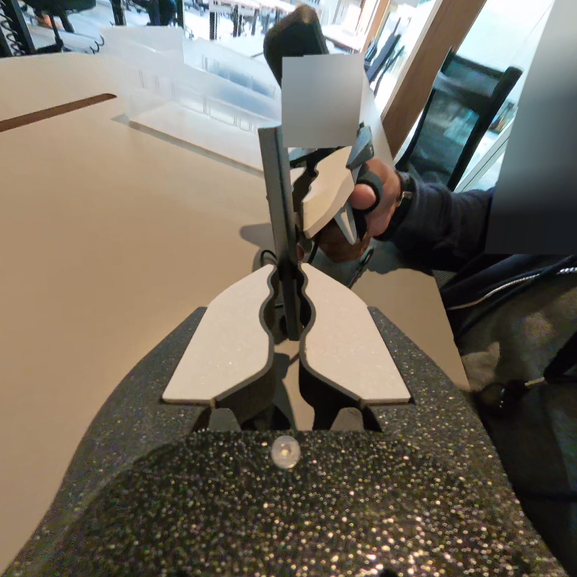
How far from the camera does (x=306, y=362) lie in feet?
0.237

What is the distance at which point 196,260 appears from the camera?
0.249 meters

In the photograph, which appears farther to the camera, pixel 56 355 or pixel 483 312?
pixel 483 312

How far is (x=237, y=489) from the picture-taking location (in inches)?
1.72

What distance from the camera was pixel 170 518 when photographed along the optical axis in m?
0.041

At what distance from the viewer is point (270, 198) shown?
115 mm

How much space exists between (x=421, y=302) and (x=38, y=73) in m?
0.702

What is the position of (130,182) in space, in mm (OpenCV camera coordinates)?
(-193, -129, 296)

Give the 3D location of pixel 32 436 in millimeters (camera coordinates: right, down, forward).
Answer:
(-145, 83, 137)

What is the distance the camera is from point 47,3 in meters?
1.708

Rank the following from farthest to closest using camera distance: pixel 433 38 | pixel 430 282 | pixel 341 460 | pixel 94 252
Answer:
pixel 433 38 > pixel 430 282 > pixel 94 252 > pixel 341 460

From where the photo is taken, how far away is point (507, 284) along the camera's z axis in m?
0.237

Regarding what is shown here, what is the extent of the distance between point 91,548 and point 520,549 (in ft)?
0.226

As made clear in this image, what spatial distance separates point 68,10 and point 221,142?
9.055ft

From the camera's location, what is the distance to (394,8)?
4.419 m

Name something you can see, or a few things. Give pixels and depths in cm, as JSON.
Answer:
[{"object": "slim dark grey slab-shaped hub", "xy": [279, 199], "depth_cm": 11.4}, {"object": "black chair", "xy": [462, 125], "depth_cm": 85.4}, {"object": "beige table", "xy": [109, 218], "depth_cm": 25.2}]

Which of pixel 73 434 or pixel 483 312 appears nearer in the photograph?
pixel 73 434

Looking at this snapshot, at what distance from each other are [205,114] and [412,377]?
0.435 meters
